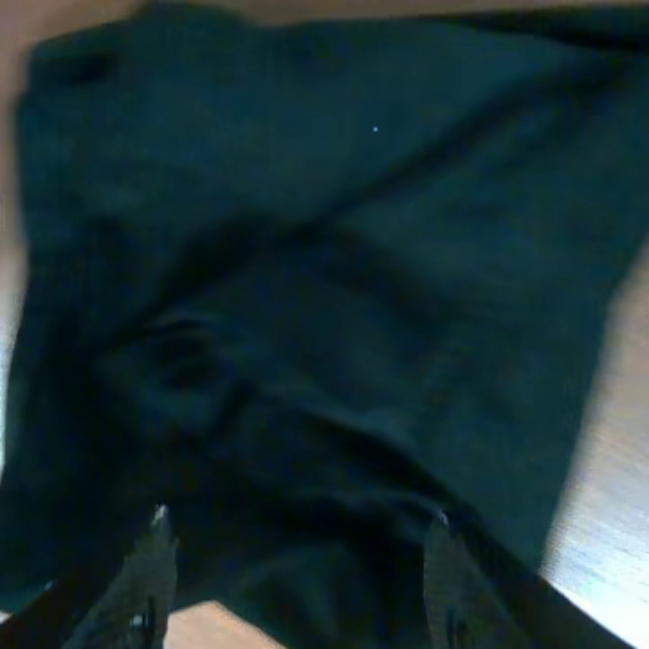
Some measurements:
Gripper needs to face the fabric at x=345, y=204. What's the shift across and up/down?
2.0 cm right and 1.0 cm up

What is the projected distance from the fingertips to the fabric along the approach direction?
19.0 cm

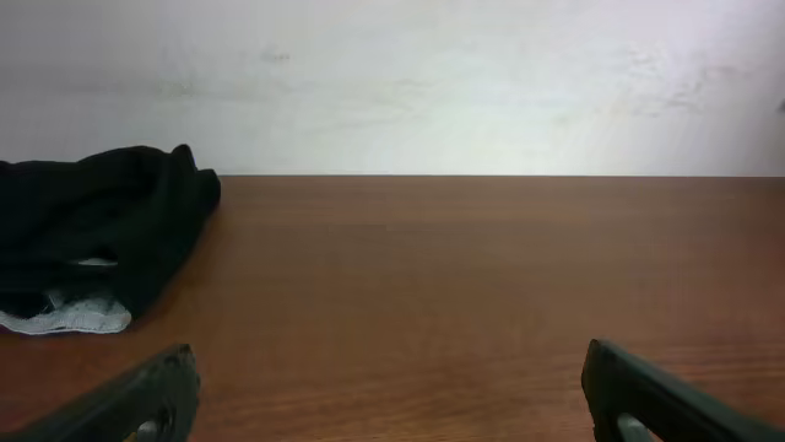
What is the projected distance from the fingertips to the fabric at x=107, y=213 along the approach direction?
25.0 cm

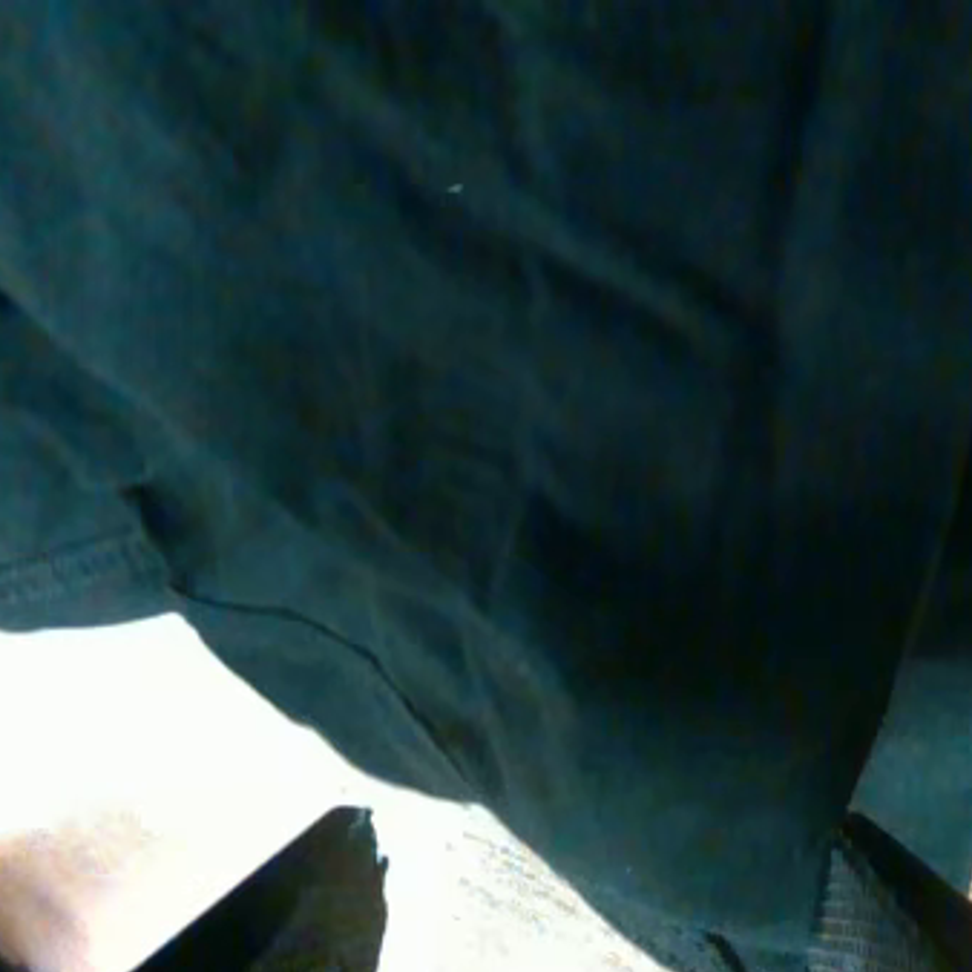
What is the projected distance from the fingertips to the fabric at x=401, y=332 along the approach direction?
6.1 cm

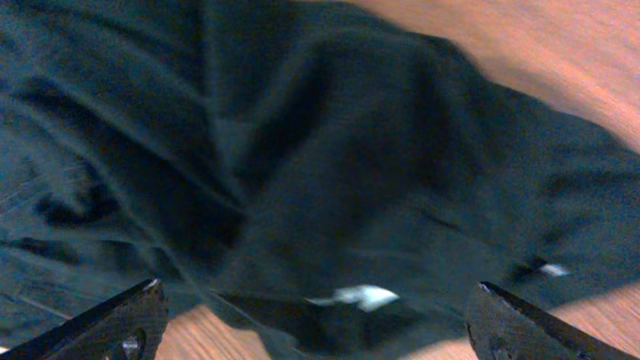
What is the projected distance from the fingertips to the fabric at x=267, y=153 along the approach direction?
13.1 cm

